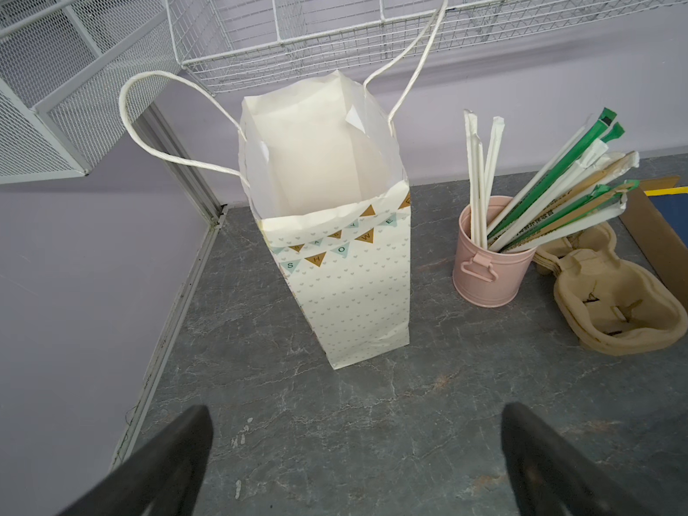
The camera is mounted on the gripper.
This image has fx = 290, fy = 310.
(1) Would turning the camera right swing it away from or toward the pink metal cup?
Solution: toward
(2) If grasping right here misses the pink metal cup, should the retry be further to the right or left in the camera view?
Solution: right
